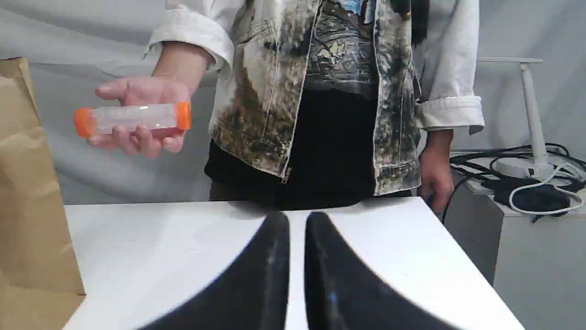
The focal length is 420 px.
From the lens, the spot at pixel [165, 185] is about 115.8 centimetres away.
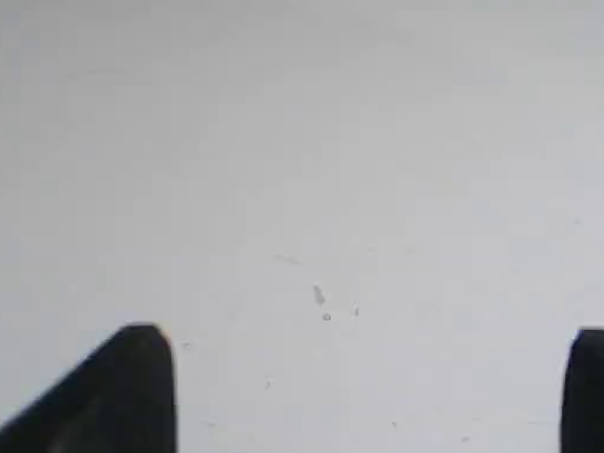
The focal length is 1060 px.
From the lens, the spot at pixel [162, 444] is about 11.4 centimetres away.
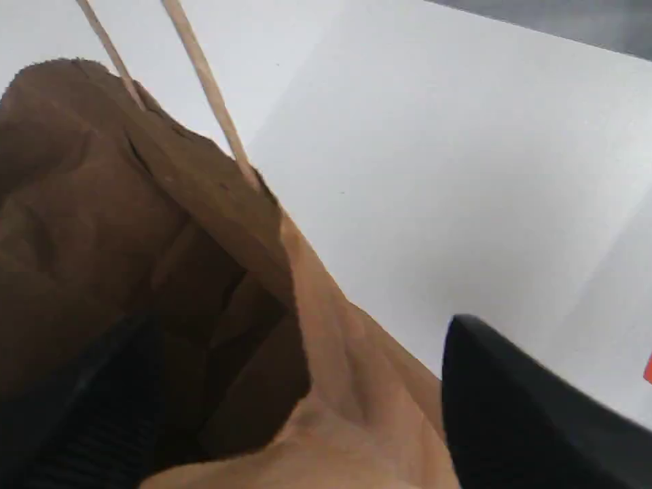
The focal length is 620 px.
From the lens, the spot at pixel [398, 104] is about 46.5 centimetres away.
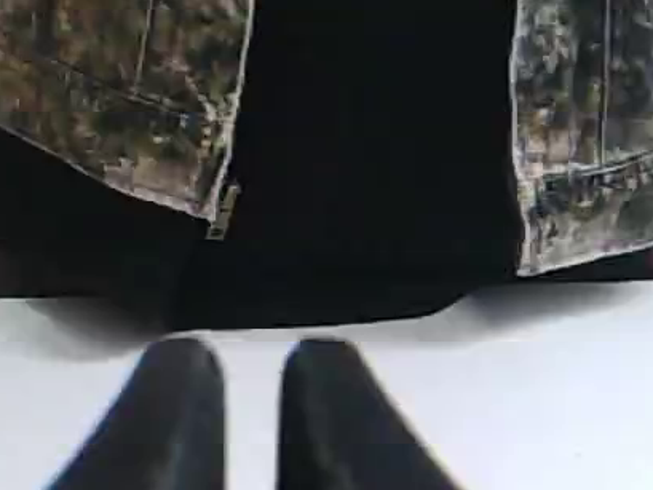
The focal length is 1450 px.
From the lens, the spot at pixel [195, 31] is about 61.0 centimetres away.
